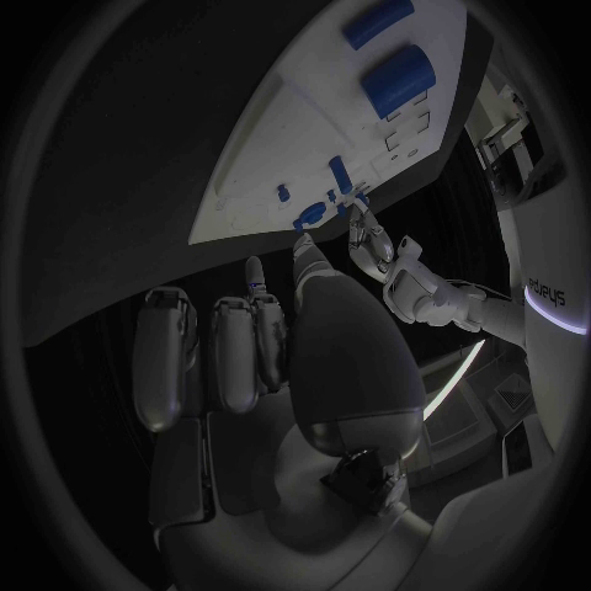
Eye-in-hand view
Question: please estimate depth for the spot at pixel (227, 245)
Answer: 31.8 centimetres

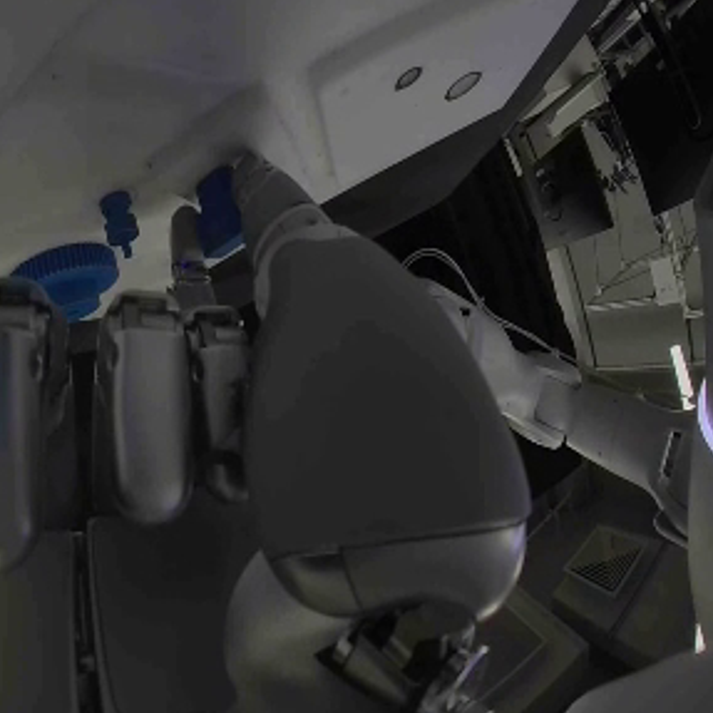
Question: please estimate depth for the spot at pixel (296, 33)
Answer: 8.0 centimetres

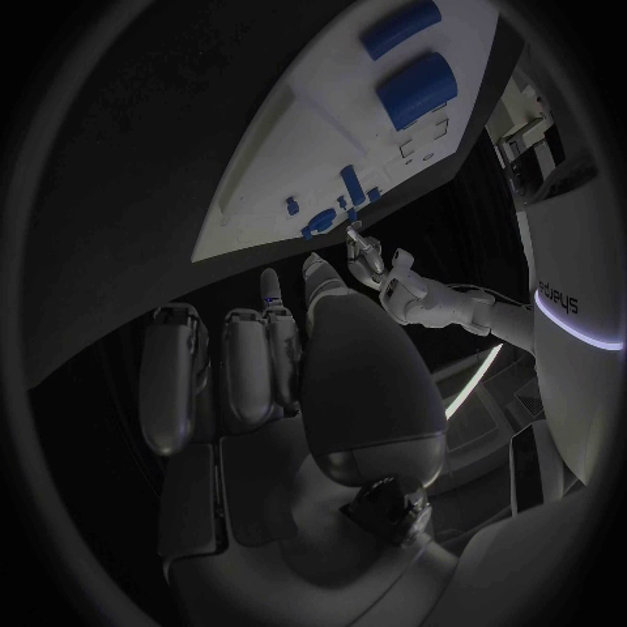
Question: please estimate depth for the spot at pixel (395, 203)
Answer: 52.1 centimetres

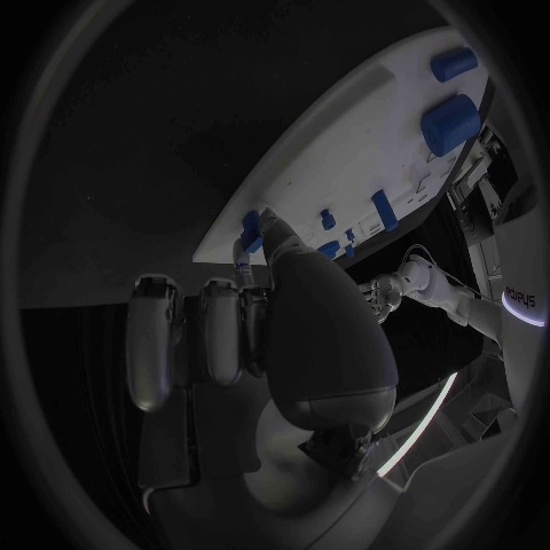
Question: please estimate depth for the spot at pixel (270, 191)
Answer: 10.1 centimetres

